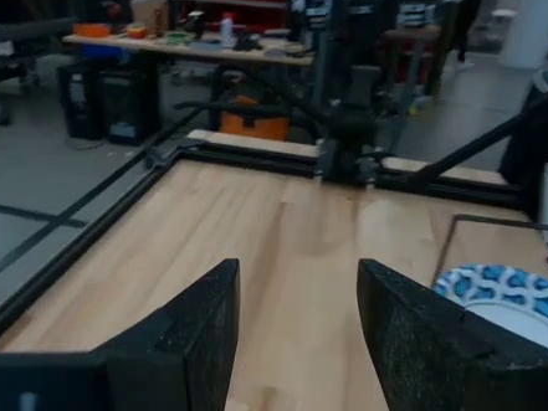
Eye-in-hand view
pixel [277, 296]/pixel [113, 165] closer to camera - Pixel [277, 296]
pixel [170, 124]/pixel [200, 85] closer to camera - Pixel [170, 124]
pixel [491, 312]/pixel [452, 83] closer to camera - Pixel [491, 312]
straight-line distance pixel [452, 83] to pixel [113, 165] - 4.12 m
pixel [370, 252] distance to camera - 0.65 m
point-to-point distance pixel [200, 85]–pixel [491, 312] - 4.35 m
